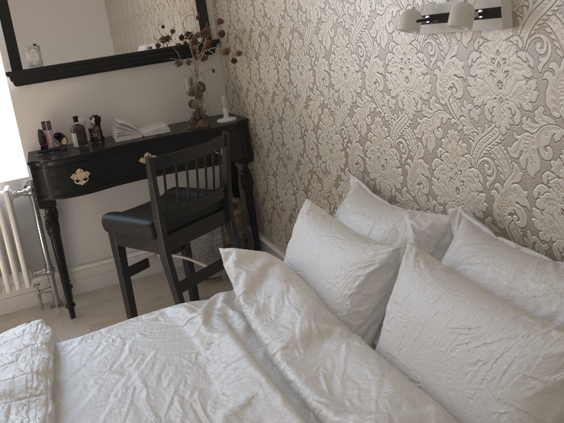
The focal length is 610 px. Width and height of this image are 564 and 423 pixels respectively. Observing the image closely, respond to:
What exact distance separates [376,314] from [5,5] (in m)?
2.42

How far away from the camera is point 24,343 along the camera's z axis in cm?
165

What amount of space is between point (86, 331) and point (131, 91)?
1250 millimetres

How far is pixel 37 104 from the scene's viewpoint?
306 centimetres

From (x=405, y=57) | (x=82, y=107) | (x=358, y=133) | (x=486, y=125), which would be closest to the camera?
(x=486, y=125)

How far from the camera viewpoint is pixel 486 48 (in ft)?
4.53

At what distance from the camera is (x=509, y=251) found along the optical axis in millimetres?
1341

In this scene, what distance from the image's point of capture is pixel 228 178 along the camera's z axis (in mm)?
2668

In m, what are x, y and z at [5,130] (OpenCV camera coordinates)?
(-1.52, -0.44, 3.25)

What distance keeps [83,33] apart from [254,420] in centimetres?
242

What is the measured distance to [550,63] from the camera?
1227 mm

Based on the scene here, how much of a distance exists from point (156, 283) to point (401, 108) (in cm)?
202

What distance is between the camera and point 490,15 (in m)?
1.31

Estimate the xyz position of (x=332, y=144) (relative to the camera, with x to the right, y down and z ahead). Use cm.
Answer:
(19, -25, 227)

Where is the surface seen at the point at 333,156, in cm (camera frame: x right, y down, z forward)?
(19, -21, 229)

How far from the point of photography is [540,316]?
1.20m

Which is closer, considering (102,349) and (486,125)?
(486,125)

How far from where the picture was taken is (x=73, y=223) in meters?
3.27

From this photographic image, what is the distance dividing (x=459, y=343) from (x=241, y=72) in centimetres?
217

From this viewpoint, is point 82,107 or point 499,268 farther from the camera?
point 82,107

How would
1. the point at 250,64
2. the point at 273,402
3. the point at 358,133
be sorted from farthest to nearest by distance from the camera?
the point at 250,64, the point at 358,133, the point at 273,402

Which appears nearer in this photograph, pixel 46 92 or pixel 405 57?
pixel 405 57

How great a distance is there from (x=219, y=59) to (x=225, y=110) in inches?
15.9
